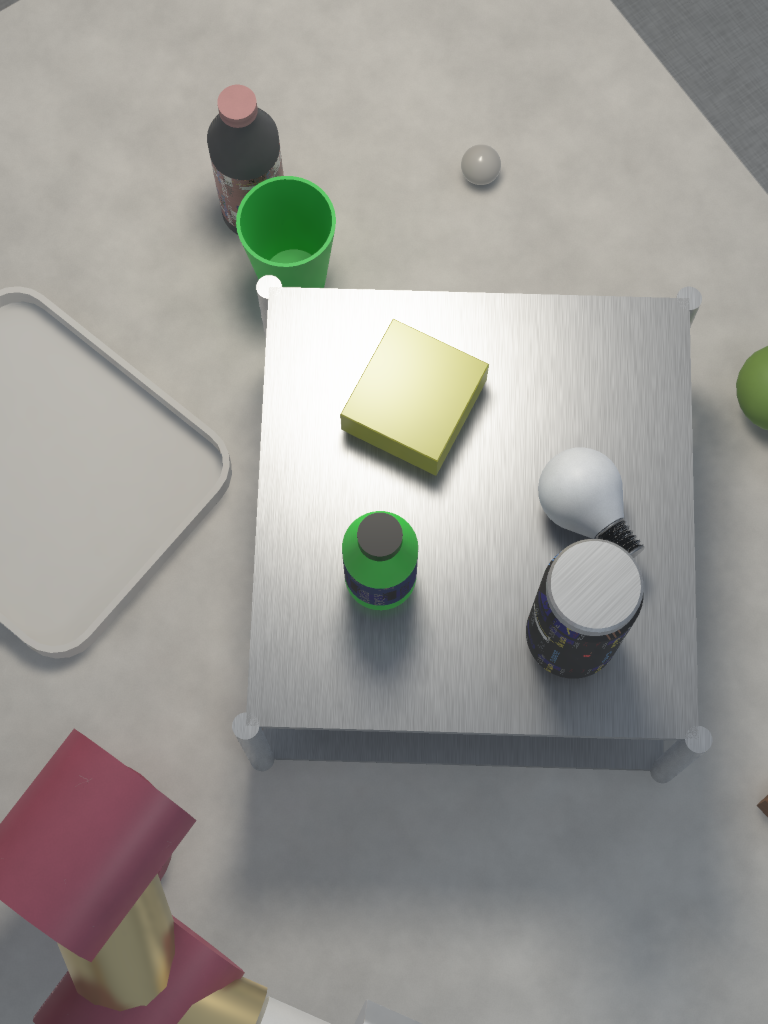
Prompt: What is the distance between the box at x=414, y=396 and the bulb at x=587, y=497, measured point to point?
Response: 0.15m.

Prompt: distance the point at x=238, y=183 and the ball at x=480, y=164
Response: 0.22m.

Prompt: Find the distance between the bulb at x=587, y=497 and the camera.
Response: 1.18m.

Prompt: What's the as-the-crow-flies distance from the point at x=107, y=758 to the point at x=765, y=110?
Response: 1.88m.

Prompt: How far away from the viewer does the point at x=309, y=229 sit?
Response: 1.44m.

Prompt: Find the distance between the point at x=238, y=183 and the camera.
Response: 1.38m.

